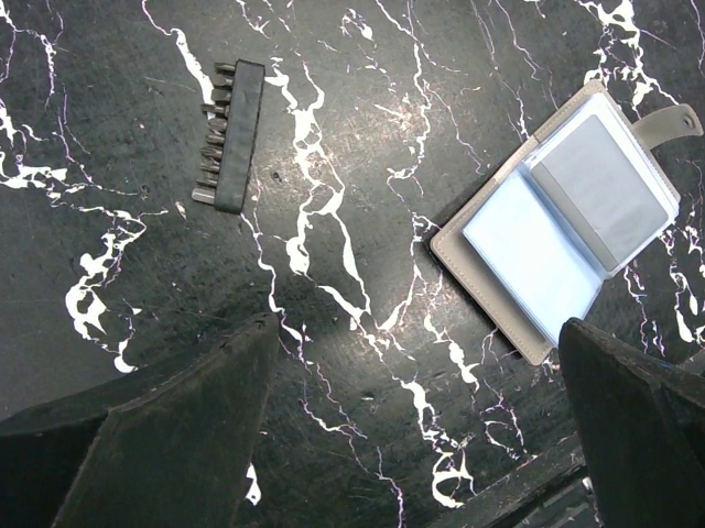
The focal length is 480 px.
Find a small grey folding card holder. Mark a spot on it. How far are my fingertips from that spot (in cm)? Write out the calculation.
Where the fingertips would meet: at (416, 325), depth ≈ 14.9 cm
Small grey folding card holder: at (574, 206), depth ≈ 29.1 cm
Forward = object depth − fingertip depth = 29.1 − 14.9 = 14.2 cm
Right of the fingertips ≈ 9.4 cm
Down from the fingertips ≈ -5.6 cm
Distance = √(forward² + right² + down²) = √(14.2² + 9.4² + (-5.6)²) = 17.9 cm
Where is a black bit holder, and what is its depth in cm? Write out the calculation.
Location: (239, 79)
Opposite edges: (215, 207), (237, 60)
Size in the image = √((237 − 215)² + (207 − 60)²) = 149 px
Real size ≈ 7.6 cm
Depth = focal length × real size / size in the image = 480 × 7.6 / 149 = 24.5 cm
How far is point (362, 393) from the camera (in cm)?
27.7
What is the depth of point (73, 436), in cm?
6.3
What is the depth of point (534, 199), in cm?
29.0
